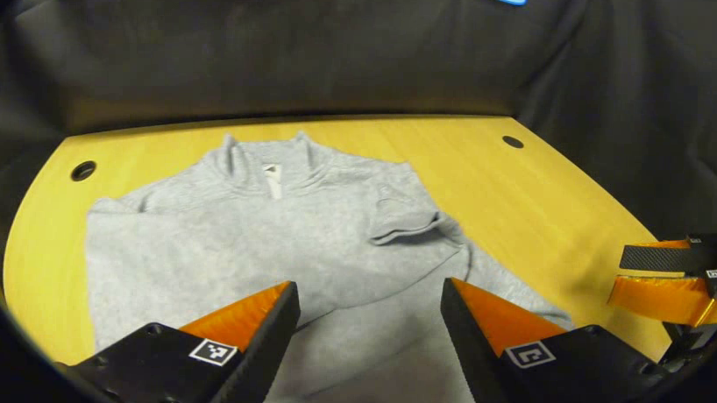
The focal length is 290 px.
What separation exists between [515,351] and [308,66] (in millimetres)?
456

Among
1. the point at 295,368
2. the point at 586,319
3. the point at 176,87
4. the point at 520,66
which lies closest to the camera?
the point at 295,368

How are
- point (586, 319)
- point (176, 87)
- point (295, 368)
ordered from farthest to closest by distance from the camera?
point (176, 87) > point (586, 319) > point (295, 368)

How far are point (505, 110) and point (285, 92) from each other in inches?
20.33

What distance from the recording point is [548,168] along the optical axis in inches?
18.29

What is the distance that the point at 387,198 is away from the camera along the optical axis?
0.336 meters

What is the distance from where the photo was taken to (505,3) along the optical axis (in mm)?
343

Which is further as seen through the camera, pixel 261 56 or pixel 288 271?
pixel 261 56

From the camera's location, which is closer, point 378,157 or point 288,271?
point 288,271

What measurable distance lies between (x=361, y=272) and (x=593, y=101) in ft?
2.320

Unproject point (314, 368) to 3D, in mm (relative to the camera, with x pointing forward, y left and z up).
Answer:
(174, 35, -143)

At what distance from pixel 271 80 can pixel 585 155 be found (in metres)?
0.767

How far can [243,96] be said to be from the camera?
399mm

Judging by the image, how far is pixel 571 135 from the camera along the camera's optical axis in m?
0.574

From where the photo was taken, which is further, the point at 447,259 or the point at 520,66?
the point at 520,66

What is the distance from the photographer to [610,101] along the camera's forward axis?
428 mm

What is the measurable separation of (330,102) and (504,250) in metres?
0.377

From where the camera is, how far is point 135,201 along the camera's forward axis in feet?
0.836

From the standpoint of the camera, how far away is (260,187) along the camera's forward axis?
0.318 m

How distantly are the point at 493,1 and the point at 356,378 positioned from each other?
63.6 cm

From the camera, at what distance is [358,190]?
13.37 inches

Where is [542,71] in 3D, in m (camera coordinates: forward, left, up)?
(0.515, -0.456, 0.355)

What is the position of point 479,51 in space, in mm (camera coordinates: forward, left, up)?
(428, -232, 322)
